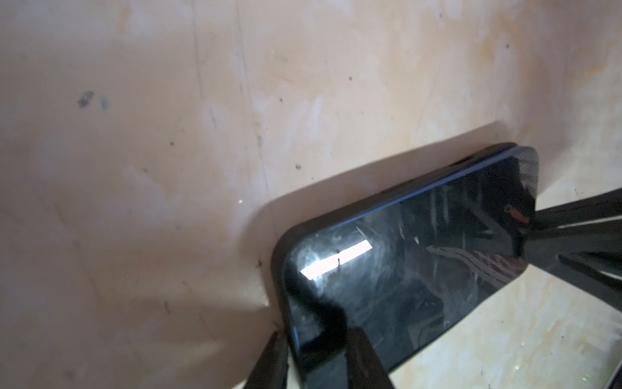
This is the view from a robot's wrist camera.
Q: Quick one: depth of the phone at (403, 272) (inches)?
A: roughly 4.2 in
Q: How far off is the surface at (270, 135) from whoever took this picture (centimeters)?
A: roughly 8.5 cm
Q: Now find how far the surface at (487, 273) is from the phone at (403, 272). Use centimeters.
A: roughly 6.1 cm
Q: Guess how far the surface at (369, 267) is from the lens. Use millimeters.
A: roughly 98 mm
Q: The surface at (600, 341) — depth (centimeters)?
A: roughly 28.7 cm
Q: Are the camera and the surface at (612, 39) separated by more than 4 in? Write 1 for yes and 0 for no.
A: 1
